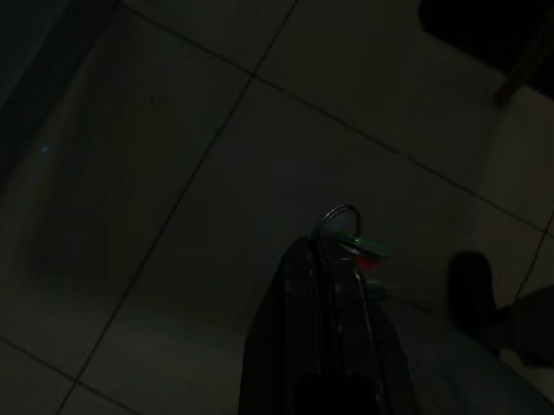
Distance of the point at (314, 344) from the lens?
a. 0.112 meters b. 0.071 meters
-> b
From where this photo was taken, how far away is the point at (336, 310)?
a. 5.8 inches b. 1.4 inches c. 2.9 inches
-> c
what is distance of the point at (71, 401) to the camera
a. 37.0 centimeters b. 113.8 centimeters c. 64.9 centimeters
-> c
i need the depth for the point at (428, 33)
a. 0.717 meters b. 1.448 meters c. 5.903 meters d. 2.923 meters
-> a
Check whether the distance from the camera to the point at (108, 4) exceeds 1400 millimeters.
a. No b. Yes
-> a
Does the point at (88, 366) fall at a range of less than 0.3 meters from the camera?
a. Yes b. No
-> b
